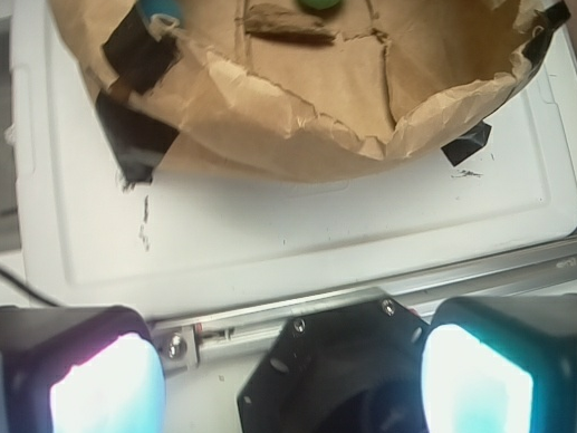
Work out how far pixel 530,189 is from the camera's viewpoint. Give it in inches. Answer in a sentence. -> From the look of it, pixel 530,189 is 10.9 inches from the camera.
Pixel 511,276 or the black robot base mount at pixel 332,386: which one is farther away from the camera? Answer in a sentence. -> Checking pixel 511,276 against the black robot base mount at pixel 332,386, the farther from the camera turns out to be pixel 511,276.
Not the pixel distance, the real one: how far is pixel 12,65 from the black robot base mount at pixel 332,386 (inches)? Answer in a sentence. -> The 3D distance between pixel 12,65 and the black robot base mount at pixel 332,386 comes to 12.3 inches.
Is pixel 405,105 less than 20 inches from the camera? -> yes
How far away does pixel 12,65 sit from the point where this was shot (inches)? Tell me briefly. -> The depth of pixel 12,65 is 9.9 inches.
